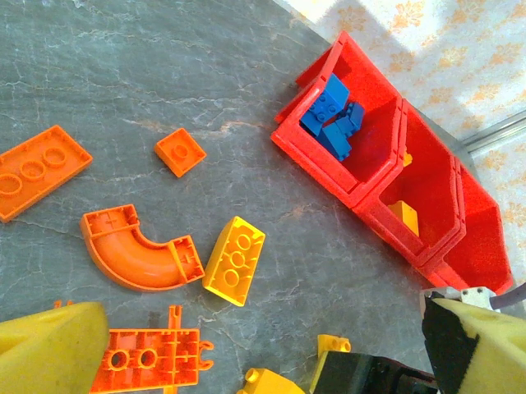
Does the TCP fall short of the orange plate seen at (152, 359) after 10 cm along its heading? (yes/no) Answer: no
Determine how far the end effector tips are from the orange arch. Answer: 14.7 cm from the fingertips.
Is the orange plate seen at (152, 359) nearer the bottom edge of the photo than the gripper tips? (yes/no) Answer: Yes.
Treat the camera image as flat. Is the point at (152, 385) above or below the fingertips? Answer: The point at (152, 385) appears below the fingertips in the camera image.
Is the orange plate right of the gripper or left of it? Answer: Left, as far as I can tell.
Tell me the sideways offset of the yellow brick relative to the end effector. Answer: Best guess: 2.2 cm left.
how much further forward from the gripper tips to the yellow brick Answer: 13.7 cm along the approach axis.
